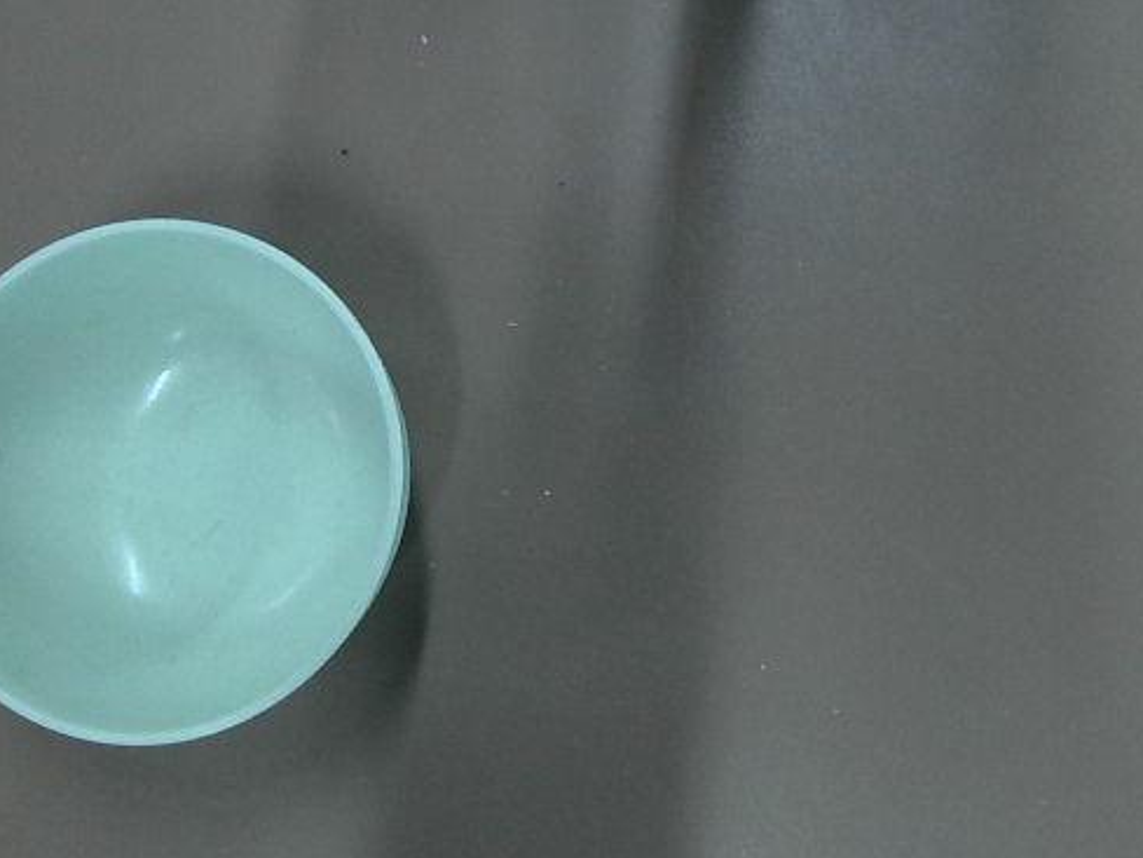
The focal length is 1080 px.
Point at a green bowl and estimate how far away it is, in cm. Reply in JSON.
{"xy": [155, 479], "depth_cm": 34.0}
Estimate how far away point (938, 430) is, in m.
0.326
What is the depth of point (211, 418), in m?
0.341
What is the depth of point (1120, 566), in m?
0.319
